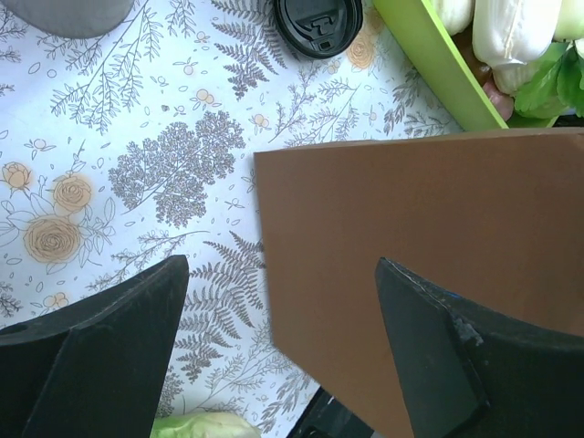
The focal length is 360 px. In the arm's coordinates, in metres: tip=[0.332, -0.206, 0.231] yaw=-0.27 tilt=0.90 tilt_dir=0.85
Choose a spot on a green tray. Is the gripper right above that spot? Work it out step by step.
Green tray: pixel (412, 20)
Where the gripper would land: (174, 223)
Gap right in the picture ≈ 0.235 m
Gap up in the picture ≈ 0.208 m
Picture right, in the arm's axes = (cos(yaw), sin(yaw)) = (cos(-0.27), sin(-0.27)) = (0.964, -0.267)
Picture up, in the arm's axes = (-sin(yaw), cos(yaw)) = (0.267, 0.964)
Move = gap right × picture right + gap up × picture up = 0.235 × (0.964, -0.267) + 0.208 × (0.267, 0.964) = (0.282, 0.138) m
Target = tip + move = (0.332, -0.206) + (0.282, 0.138) = (0.614, -0.068) m
Length of the move = √(0.282² + 0.138²) = 0.314 m
Lined up (within 0.02 m)? 0.314 ≥ 0.02, so no
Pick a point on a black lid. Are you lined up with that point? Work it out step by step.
Black lid: pixel (319, 27)
Where the gripper would land: (174, 223)
Gap right in the picture ≈ 0.139 m
Gap up in the picture ≈ 0.192 m
Picture right, in the arm's axes = (cos(yaw), sin(yaw)) = (cos(-0.27), sin(-0.27)) = (0.964, -0.267)
Picture up, in the arm's axes = (-sin(yaw), cos(yaw)) = (0.267, 0.964)
Move = gap right × picture right + gap up × picture up = 0.139 × (0.964, -0.267) + 0.192 × (0.267, 0.964) = (0.185, 0.148) m
Target = tip + move = (0.332, -0.206) + (0.185, 0.148) = (0.517, -0.058) m
Length of the move = √(0.185² + 0.148²) = 0.237 m
Lined up (within 0.02 m)? 0.237 ≥ 0.02, so no
